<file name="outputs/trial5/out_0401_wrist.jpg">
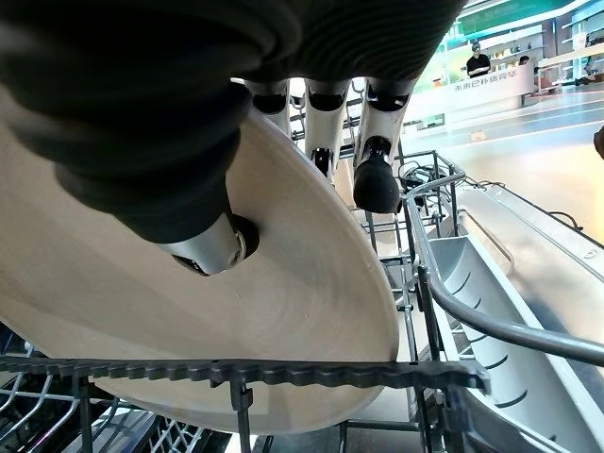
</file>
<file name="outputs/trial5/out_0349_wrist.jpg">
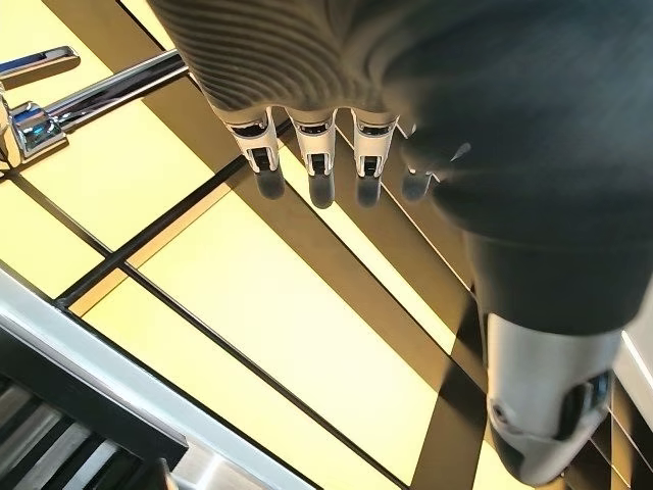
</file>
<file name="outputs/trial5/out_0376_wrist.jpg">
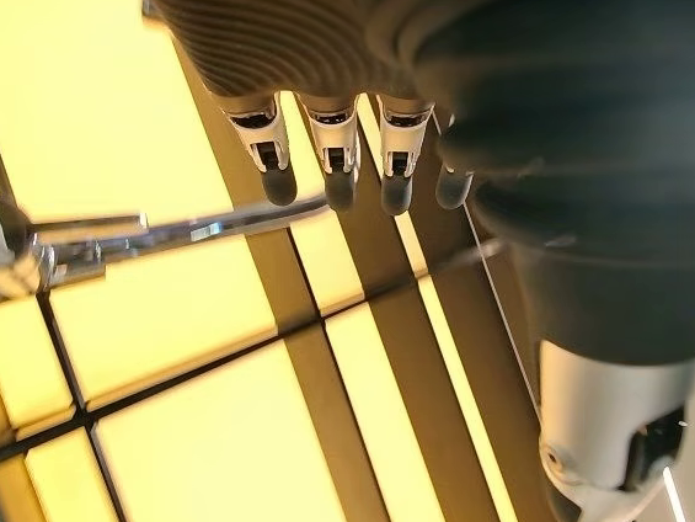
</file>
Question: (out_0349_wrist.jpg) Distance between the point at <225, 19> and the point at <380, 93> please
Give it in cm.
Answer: 3.3 centimeters

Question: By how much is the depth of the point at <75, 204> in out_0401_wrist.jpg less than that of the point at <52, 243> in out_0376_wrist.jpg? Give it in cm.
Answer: 11.7 centimeters

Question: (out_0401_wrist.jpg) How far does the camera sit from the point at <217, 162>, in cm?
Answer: 6.5 centimeters

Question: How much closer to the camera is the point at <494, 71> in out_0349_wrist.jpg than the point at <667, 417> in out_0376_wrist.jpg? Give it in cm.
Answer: 2.0 centimeters

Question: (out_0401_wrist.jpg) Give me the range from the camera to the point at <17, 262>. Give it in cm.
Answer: 16.6 centimeters

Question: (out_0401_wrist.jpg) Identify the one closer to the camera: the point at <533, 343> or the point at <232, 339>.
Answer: the point at <533, 343>

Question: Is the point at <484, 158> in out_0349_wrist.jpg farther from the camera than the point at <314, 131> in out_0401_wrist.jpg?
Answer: no

